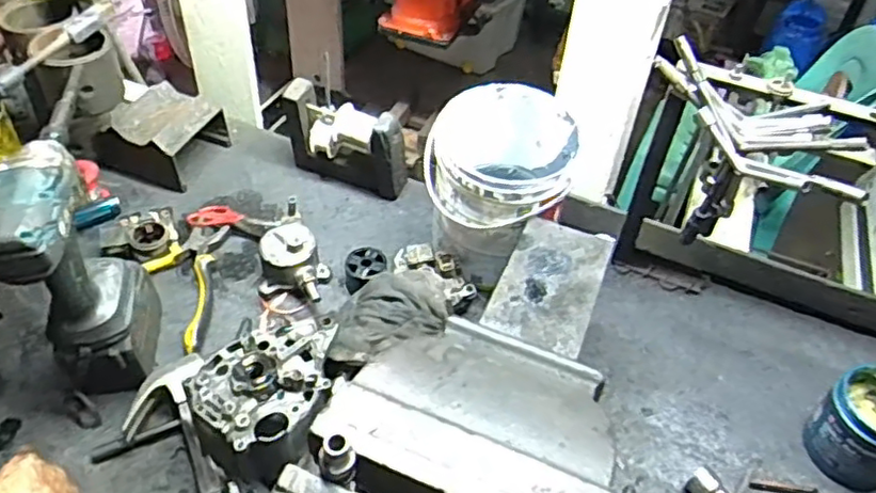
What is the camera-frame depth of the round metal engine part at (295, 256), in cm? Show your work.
Edge pixels: (290, 197), (317, 303)
Physical size across the line of sight ≈ 13.8 cm
Size in the image = √((317 - 290)² + (303 - 197)²) = 109 px
Focal length ≈ 680 px
Depth = focal length · physical size / size in the image = 680 · 13.8 / 109 = 86.1 cm
